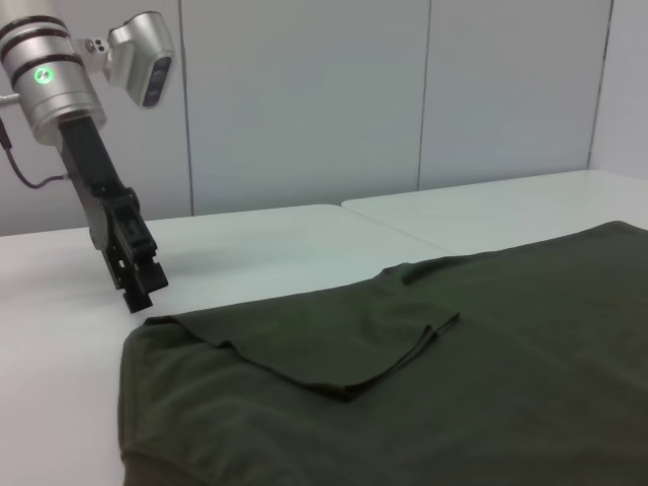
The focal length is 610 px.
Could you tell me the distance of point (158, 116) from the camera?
854mm

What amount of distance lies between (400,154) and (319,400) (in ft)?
2.267

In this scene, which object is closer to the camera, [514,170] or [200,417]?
[200,417]

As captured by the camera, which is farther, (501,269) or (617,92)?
(617,92)

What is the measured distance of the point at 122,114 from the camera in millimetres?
835

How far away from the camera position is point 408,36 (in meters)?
0.973

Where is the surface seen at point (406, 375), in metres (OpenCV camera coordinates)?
(0.054, 0.092, 0.433)

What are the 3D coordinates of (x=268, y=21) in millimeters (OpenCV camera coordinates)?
(-87, -317, 878)

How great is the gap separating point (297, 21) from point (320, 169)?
222 millimetres

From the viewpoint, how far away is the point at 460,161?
108.4 centimetres

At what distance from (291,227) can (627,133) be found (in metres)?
0.695

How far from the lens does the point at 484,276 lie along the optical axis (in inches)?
24.80

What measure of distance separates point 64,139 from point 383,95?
579 mm

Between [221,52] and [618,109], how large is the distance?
2.398ft

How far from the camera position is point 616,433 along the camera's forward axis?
372 mm

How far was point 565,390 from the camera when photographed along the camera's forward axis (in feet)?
1.375

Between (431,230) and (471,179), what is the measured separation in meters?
0.333

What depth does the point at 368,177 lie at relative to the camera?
101.6 cm

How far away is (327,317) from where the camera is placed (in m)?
0.519

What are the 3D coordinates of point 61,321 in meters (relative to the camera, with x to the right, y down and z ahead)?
(-0.227, 0.065, 0.524)

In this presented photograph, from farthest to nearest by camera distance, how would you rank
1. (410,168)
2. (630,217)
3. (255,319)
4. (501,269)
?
(410,168), (630,217), (501,269), (255,319)

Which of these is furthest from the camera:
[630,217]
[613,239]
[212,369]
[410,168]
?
[410,168]
